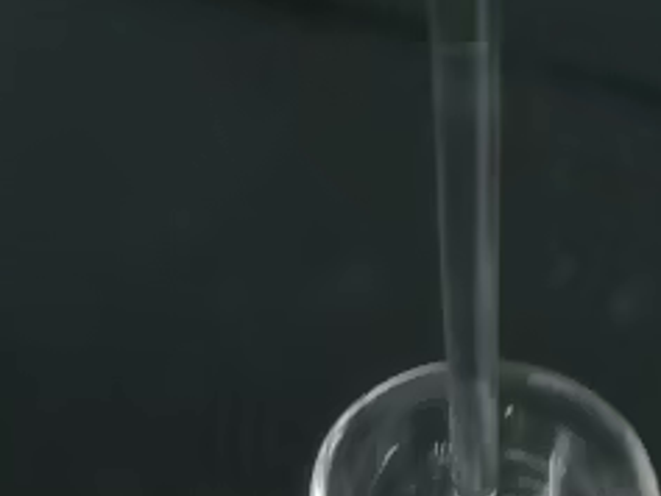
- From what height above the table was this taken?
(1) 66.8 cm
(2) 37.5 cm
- 2
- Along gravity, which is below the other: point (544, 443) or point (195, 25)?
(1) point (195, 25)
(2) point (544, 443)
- 1
